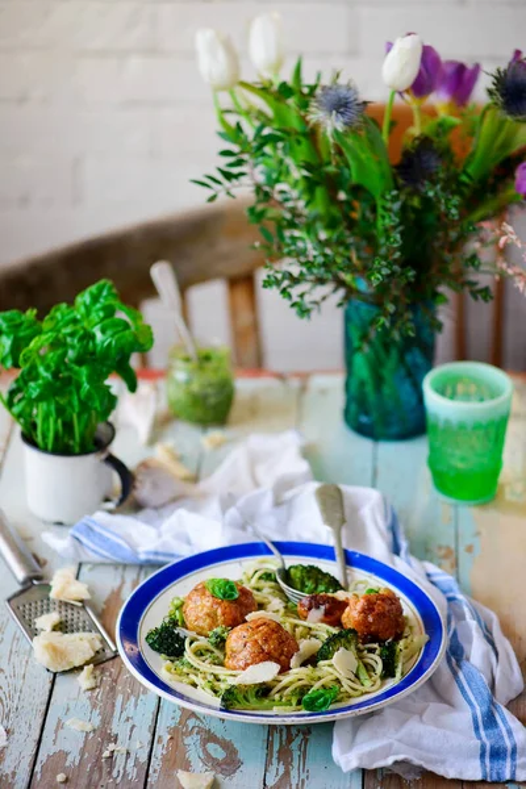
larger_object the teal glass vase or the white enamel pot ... The teal glass vase
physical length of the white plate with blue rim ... 1ft
